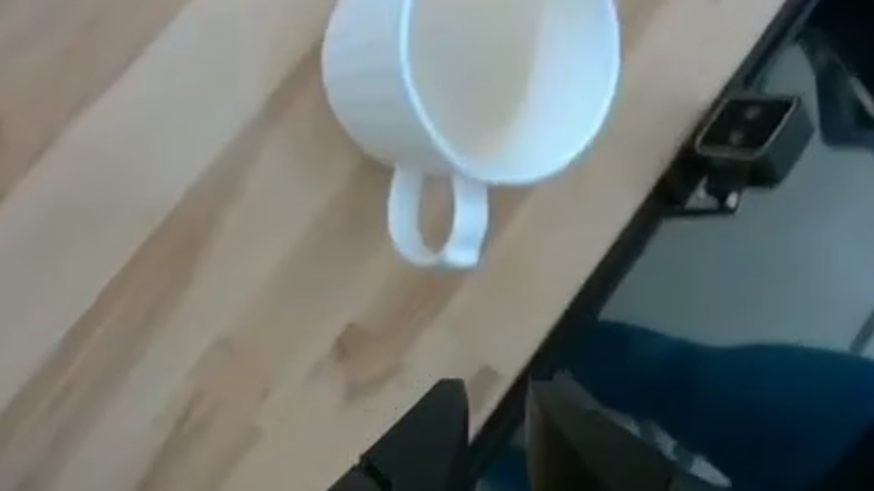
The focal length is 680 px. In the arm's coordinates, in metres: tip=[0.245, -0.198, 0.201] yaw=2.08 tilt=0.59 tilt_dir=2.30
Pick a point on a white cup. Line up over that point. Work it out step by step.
White cup: pixel (479, 76)
Where the gripper would land: (194, 245)
Error right in the image ≈ 0.113 m
Error up in the image ≈ 0.066 m
Image right, in the arm's axes = (cos(yaw), sin(yaw)) = (cos(2.08), sin(2.08)) = (-0.487, 0.873)
Image up, in the arm's axes = (-sin(yaw), cos(yaw)) = (-0.873, -0.487)
Move = error right × image right + error up × image up = 0.113 × (-0.487, 0.873) + 0.066 × (-0.873, -0.487) = (-0.113, 0.067) m
Target = tip + move = (0.245, -0.198) + (-0.113, 0.067) = (0.132, -0.131) m
Distance to move = √((-0.113)² + 0.067²) = 0.131 m
Already lined up (within 0.02 m)? 0.131 ≥ 0.02, so no
